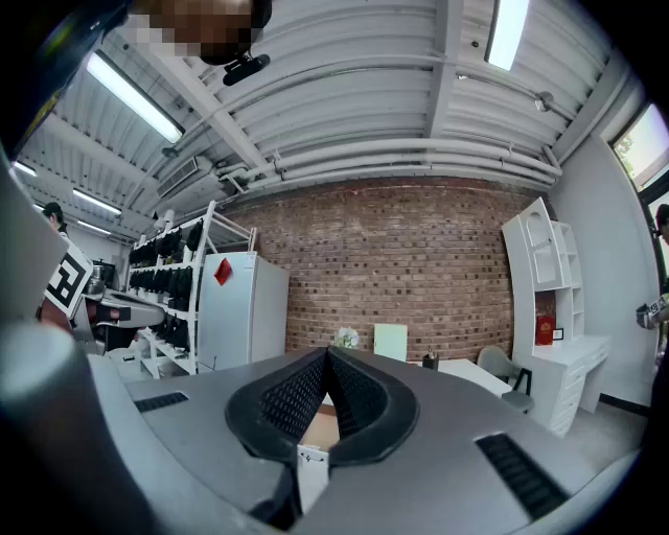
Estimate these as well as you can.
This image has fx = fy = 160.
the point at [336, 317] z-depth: 1.34 m
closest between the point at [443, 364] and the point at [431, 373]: the point at [431, 373]
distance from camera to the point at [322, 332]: 1.33 m
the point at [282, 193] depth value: 1.73 m
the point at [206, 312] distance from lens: 0.91 m
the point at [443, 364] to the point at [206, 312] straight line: 1.81 m
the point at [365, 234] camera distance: 1.43 m
